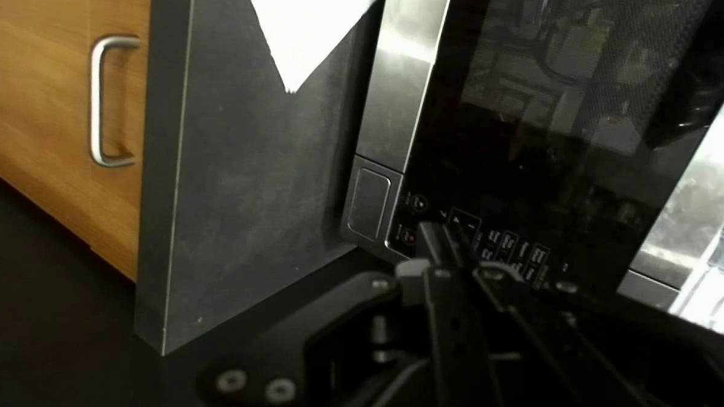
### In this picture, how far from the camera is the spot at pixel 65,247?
46.5 cm

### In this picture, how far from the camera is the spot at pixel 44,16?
38.8 cm

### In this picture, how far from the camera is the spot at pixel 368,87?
41.7 cm

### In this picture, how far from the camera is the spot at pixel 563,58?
32.8 cm

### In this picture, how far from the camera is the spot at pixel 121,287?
43.1 cm

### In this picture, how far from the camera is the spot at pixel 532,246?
37.4 cm

